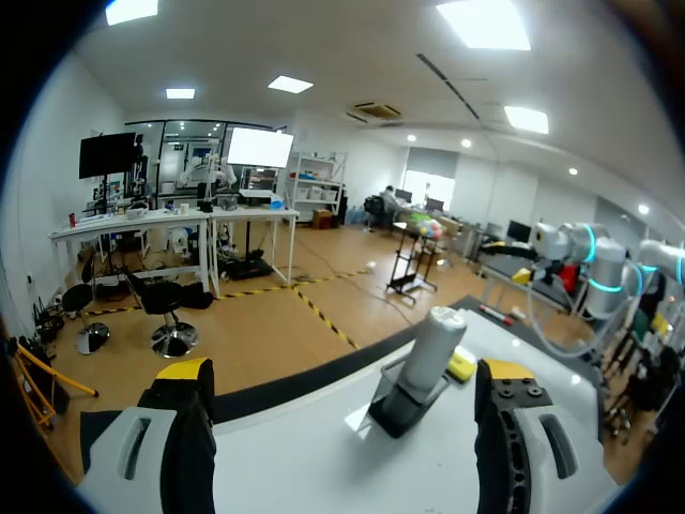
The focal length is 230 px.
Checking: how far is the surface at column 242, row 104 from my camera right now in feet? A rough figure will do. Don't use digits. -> Twelve feet.
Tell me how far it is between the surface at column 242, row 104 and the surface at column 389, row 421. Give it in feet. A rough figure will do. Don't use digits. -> Eighteen feet.
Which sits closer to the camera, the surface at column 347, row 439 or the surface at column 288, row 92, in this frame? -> The surface at column 347, row 439.
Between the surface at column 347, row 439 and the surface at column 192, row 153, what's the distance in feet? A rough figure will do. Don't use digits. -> Twenty feet.
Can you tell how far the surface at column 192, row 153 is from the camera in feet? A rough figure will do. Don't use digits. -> Thirteen feet.
